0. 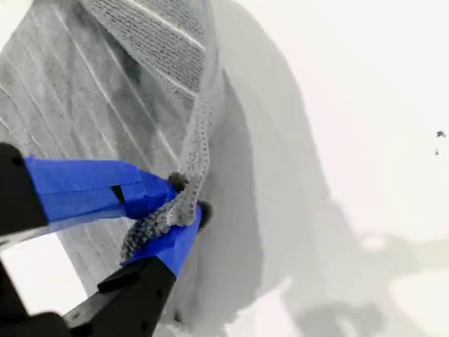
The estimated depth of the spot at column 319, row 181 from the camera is 19.3 centimetres.
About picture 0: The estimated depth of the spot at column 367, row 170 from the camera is 18.2 centimetres.
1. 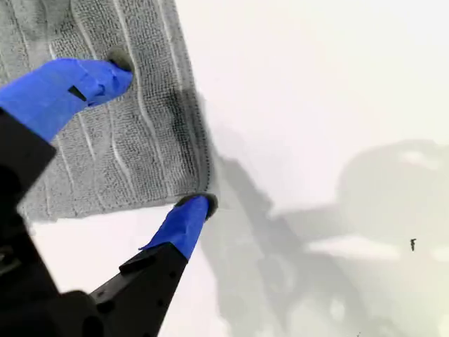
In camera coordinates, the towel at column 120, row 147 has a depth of 16.2 centimetres.
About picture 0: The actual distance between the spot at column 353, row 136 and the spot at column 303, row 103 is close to 3.1 centimetres.
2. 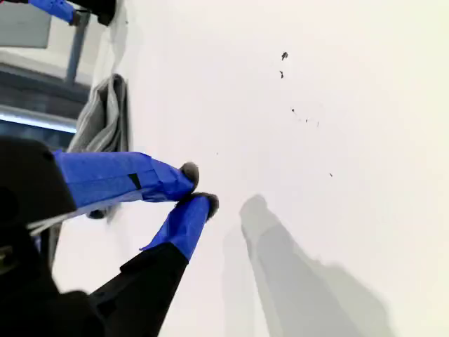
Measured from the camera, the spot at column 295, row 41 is 15.5 centimetres away.
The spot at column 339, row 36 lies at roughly 13.4 centimetres from the camera.
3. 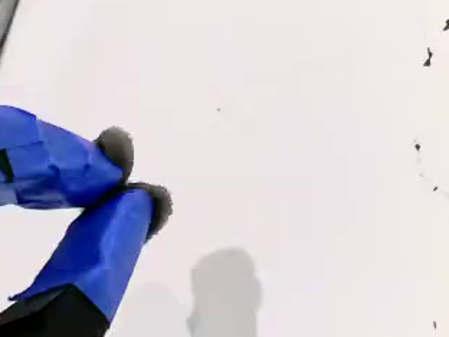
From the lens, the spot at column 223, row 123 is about 19.6 centimetres away.
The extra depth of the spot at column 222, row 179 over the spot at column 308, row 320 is 3.2 centimetres.
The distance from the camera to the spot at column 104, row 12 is 25.8 centimetres.
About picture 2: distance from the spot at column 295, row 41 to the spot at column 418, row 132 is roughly 7.9 centimetres
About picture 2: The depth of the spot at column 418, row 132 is 10.2 centimetres.
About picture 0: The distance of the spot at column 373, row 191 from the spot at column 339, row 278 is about 5.0 centimetres.
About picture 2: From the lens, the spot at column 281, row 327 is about 13.1 centimetres away.
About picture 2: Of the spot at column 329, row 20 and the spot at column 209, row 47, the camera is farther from the spot at column 209, row 47.
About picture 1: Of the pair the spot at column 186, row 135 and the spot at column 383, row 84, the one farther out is the spot at column 186, row 135.
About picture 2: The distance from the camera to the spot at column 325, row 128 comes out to 13.2 centimetres.
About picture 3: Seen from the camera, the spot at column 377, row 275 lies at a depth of 14.9 centimetres.
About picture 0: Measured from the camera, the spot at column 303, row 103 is 19.3 centimetres away.
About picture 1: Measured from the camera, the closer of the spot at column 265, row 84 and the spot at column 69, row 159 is the spot at column 265, row 84.
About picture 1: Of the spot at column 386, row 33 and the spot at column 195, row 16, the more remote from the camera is the spot at column 195, row 16.
